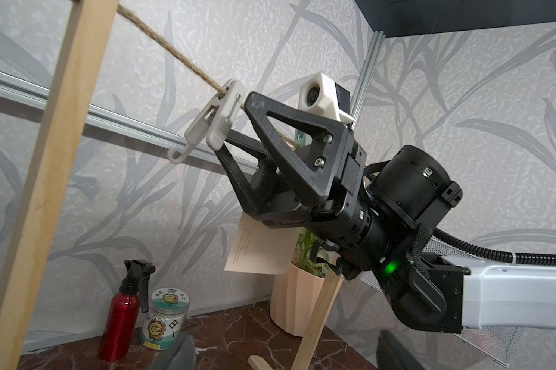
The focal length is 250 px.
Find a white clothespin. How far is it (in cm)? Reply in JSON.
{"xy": [210, 125], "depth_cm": 18.6}
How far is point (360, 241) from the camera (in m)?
0.227
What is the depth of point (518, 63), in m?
0.650
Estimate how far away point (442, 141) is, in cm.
74.6
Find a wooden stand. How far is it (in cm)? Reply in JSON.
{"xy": [93, 13], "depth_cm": 11.6}
